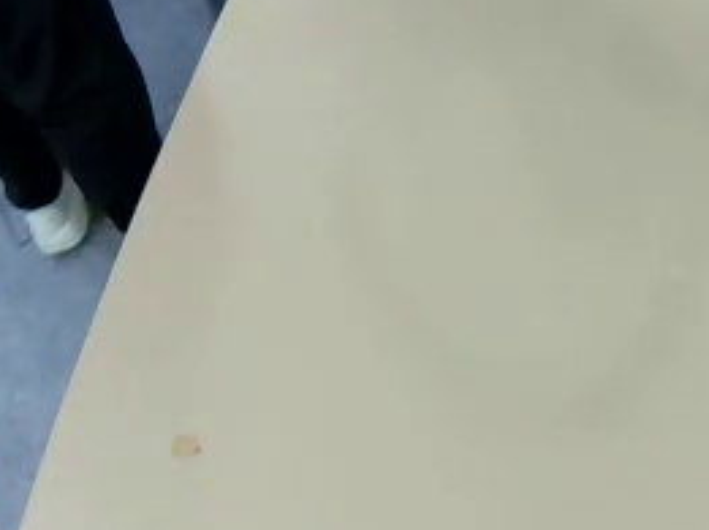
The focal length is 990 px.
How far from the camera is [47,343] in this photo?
178.0cm

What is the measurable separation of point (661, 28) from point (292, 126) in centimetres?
26.8

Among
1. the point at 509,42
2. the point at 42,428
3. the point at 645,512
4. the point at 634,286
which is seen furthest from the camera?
the point at 42,428

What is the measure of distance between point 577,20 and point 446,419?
0.30 metres

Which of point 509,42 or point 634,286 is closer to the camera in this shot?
point 634,286

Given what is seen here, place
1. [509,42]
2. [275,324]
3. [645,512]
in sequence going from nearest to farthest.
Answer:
[645,512] < [275,324] < [509,42]

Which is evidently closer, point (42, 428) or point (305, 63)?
point (305, 63)

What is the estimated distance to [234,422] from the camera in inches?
23.58

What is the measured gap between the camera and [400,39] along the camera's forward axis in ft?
2.31

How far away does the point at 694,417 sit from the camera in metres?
0.53

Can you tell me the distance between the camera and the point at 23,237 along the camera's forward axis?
75.22 inches

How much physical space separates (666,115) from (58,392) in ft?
4.49

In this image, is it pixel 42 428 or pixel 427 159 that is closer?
pixel 427 159

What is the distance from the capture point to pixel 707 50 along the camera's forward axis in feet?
2.08

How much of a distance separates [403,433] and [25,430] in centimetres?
131.6

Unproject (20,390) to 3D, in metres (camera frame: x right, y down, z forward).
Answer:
(-0.623, 0.221, 1.752)

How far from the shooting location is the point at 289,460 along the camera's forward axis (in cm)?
57.8

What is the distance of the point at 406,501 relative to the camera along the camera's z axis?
54.8 cm

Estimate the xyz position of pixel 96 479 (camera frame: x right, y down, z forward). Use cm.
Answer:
(-16.7, 13.4, 60.8)

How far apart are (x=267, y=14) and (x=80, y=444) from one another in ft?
1.16

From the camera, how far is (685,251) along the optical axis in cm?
57.1

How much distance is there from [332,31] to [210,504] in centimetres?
35.6

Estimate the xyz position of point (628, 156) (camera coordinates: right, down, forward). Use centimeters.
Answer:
(17.4, -7.1, 61.1)
